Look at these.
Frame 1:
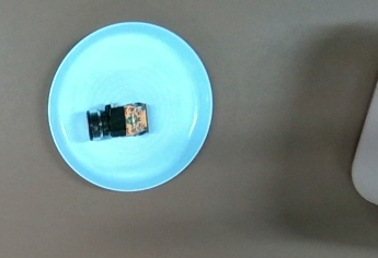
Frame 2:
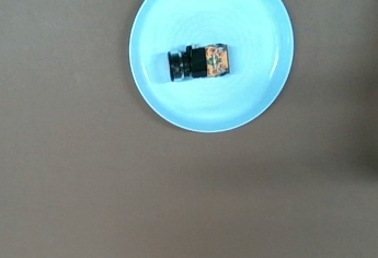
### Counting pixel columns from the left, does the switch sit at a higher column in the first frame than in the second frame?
no

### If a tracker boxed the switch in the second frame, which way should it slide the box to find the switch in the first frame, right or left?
left

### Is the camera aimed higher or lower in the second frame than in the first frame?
lower

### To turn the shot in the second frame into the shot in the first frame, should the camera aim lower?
no

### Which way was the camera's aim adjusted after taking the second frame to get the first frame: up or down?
up

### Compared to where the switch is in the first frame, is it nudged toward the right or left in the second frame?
right

